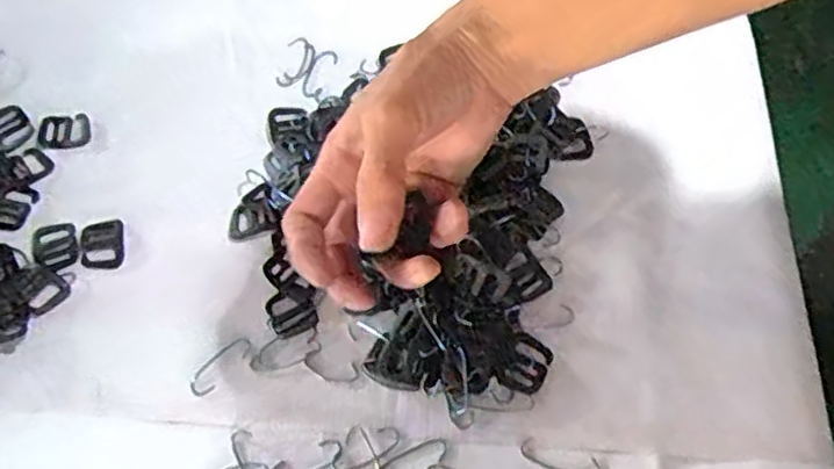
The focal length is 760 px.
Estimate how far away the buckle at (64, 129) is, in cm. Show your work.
Edges: (37, 135), (91, 130)
True size: about 3.6 cm
Size in pixels = sqrt((91 - 37)^2 + (135 - 130)^2) = 54 px
Depth = focal length * true size / size in pixels = 760 * 3.6 / 54 = 50.7 cm
